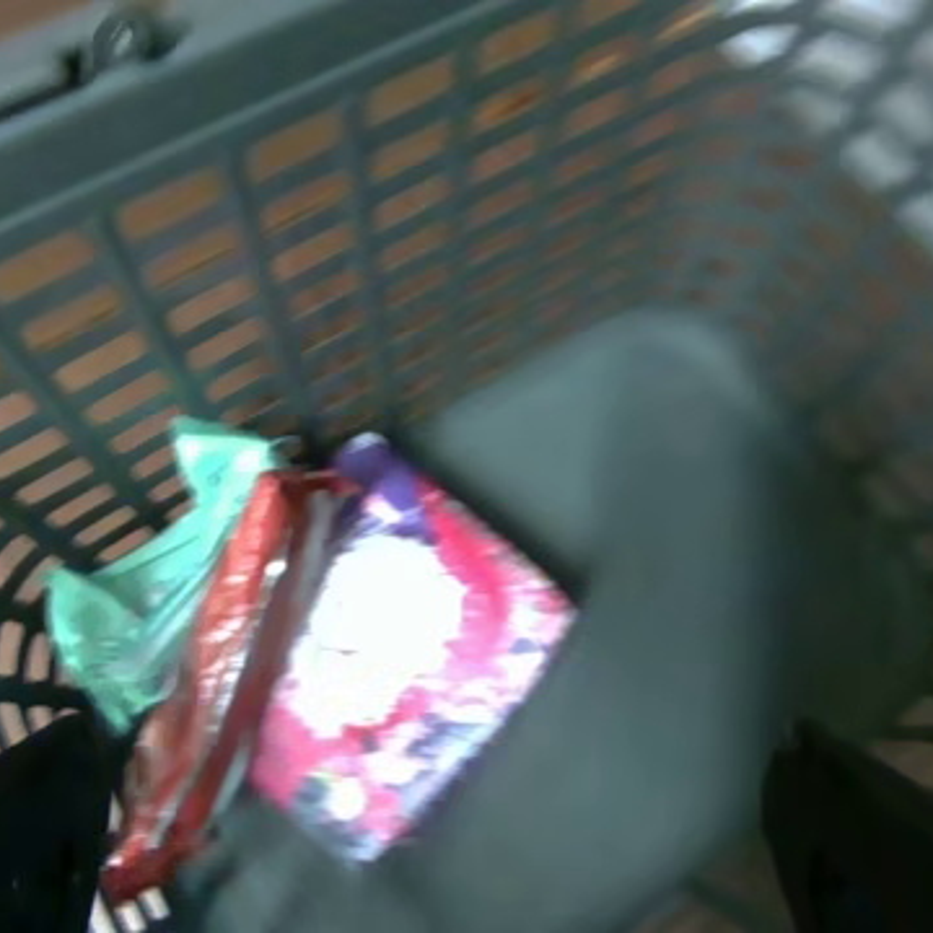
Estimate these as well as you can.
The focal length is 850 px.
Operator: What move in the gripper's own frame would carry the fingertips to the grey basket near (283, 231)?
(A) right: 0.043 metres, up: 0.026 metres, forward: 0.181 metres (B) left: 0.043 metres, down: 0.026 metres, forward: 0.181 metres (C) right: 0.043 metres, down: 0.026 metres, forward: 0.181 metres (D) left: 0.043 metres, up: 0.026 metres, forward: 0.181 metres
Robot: (D) left: 0.043 metres, up: 0.026 metres, forward: 0.181 metres
